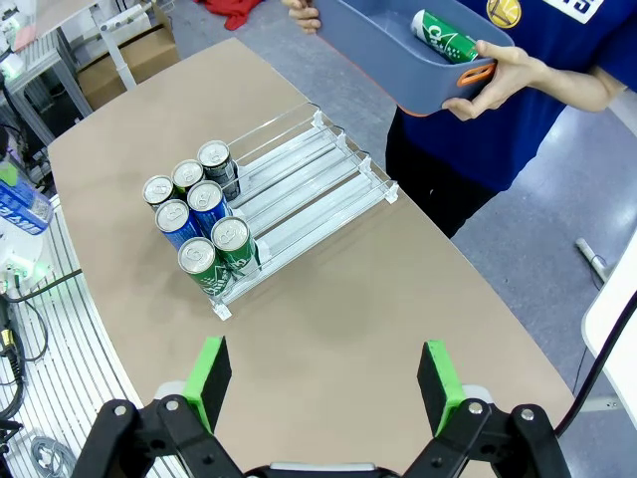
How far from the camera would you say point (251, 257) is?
51.2 centimeters
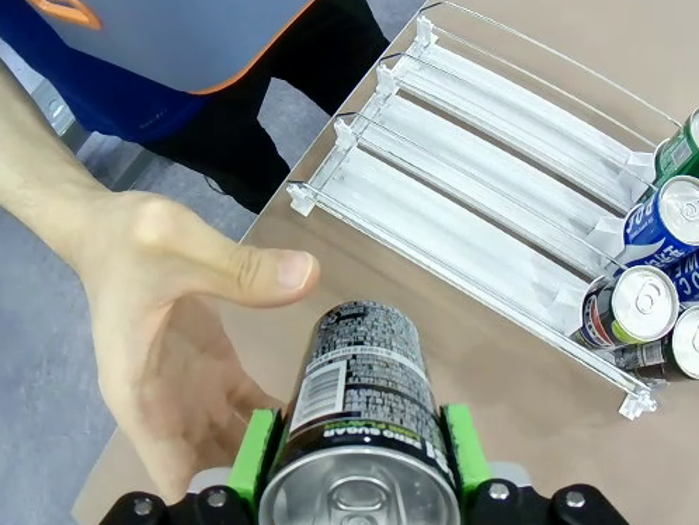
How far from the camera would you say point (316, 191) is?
47.1 centimeters
